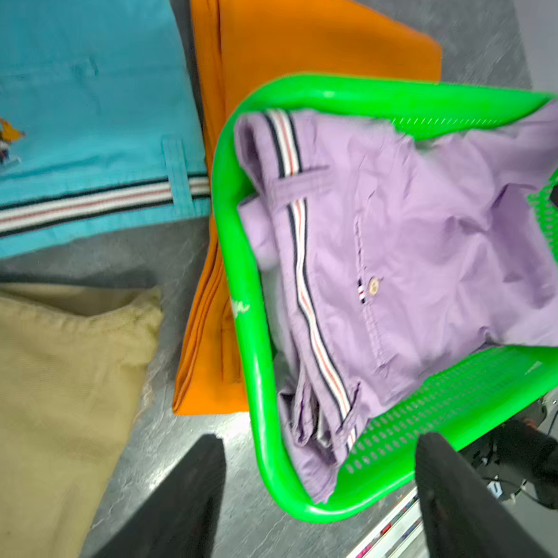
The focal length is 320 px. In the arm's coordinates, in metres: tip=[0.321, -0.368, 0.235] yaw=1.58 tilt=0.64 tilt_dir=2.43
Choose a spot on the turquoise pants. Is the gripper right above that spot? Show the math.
Turquoise pants: at (27, 110)
Going straight down, the gripper lands at: (239, 363)
Gap right in the picture ≈ -0.117 m
Gap up in the picture ≈ 0.147 m
Picture right, in the arm's axes = (cos(yaw), sin(yaw)) = (cos(1.58), sin(1.58)) = (-0.009, 1.000)
Picture up, in the arm's axes = (-sin(yaw), cos(yaw)) = (-1.000, -0.009)
Move = gap right * picture right + gap up * picture up = -0.117 * (-0.009, 1.000) + 0.147 * (-1.000, -0.009) = (-0.146, -0.118) m
Target = tip + move = (0.321, -0.368) + (-0.146, -0.118) = (0.175, -0.486) m
Length of the move = sqrt((-0.146)^2 + (-0.118)^2) = 0.188 m
Lined up (within 0.02 m)? 0.188 >= 0.02, so no
